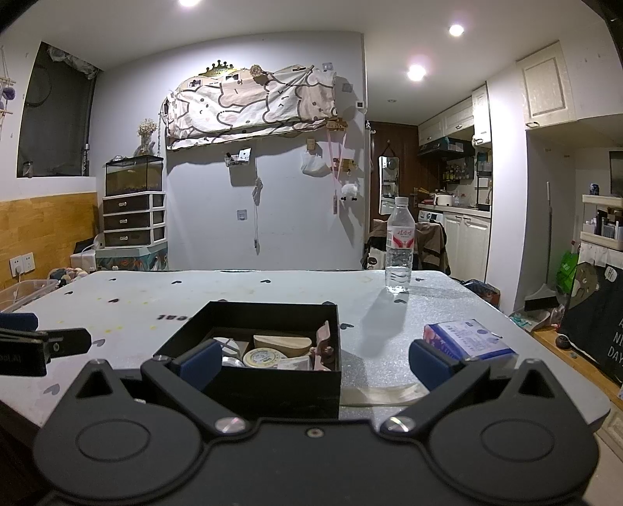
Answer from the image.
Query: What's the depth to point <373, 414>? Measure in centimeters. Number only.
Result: 28.1
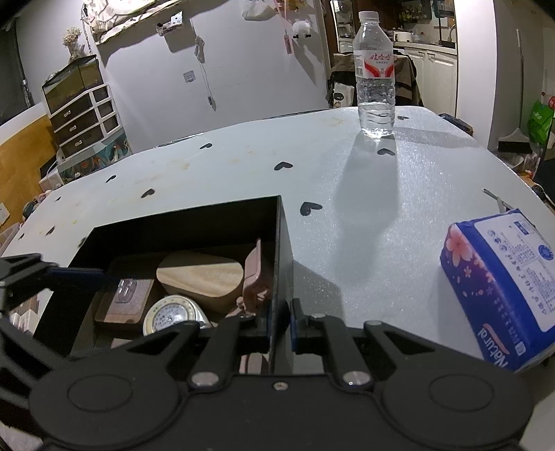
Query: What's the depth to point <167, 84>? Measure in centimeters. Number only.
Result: 104.8
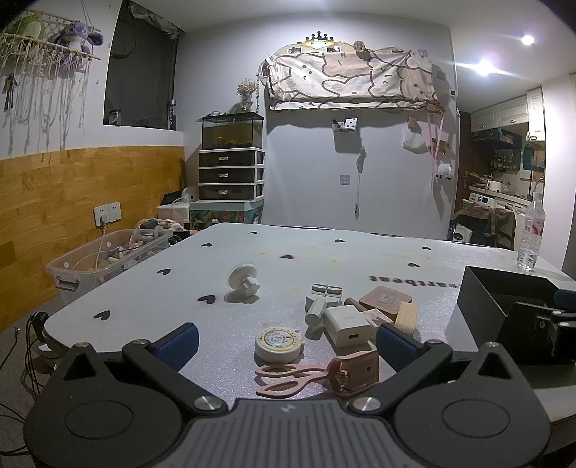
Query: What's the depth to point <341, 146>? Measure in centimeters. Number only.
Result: 138.3
